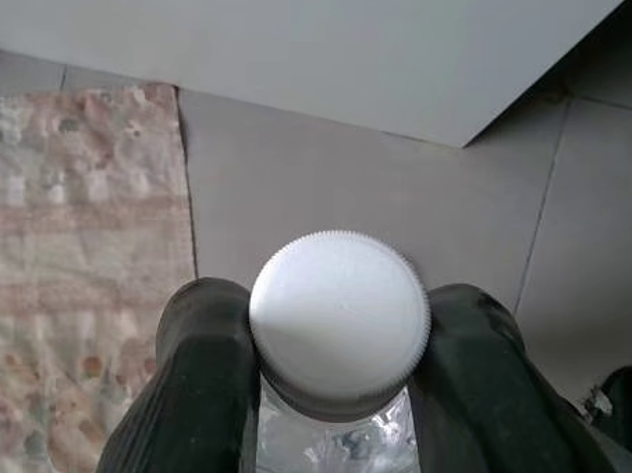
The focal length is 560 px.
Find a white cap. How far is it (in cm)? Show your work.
Location: (337, 306)
Opposite edges: (317, 234), (367, 415)
Apparent size = √((367 - 317)² + (415 - 234)²) = 188 px
Real size ≈ 2.7 cm
Distance = focal length · real size / apparent size = 560 · 2.7 / 188 = 8.0 cm
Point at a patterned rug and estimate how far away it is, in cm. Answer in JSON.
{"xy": [36, 245], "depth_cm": 67.7}
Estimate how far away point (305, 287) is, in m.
0.080
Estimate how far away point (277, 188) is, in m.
0.651
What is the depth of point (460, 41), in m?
0.360
